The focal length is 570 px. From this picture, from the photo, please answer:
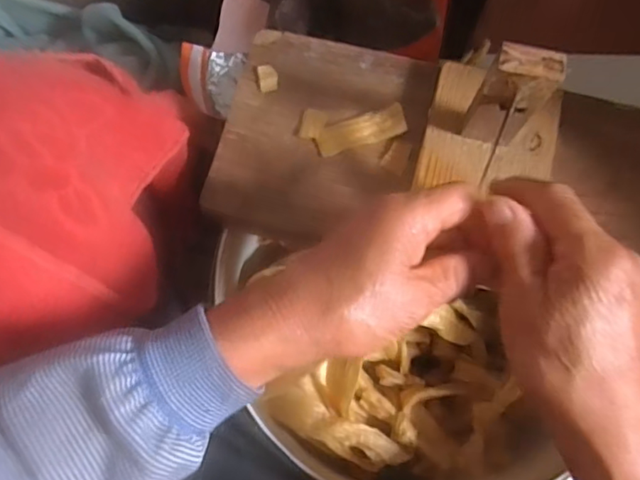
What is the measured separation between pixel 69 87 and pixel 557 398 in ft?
0.988

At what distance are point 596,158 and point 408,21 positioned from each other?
0.283m

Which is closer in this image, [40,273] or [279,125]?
[40,273]

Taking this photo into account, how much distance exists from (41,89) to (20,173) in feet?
0.162

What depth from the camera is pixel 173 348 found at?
0.255 m

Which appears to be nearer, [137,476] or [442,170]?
[137,476]

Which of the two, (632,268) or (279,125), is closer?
(632,268)

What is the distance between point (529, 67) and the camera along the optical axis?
291 mm

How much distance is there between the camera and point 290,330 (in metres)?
0.255

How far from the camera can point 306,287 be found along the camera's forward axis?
261 millimetres

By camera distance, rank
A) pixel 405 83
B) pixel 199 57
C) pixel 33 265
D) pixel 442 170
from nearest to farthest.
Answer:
1. pixel 33 265
2. pixel 442 170
3. pixel 405 83
4. pixel 199 57

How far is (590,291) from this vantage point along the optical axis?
0.804ft

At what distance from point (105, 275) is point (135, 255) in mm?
22

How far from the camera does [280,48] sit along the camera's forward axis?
44.0 cm

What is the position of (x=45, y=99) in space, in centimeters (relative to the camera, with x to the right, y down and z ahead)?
(-15.1, -7.8, 31.4)

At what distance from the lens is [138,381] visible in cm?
24.8

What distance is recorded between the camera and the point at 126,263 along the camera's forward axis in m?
0.331

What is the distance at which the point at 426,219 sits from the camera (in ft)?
0.885

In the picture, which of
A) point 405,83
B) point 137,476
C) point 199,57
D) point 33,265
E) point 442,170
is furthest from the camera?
point 199,57

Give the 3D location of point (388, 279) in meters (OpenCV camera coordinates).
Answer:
(0.031, 0.018, 0.259)

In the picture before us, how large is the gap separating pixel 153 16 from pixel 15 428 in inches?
24.19

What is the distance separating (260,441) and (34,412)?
0.151 metres

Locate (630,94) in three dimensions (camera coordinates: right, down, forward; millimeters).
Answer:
(461, -217, 830)
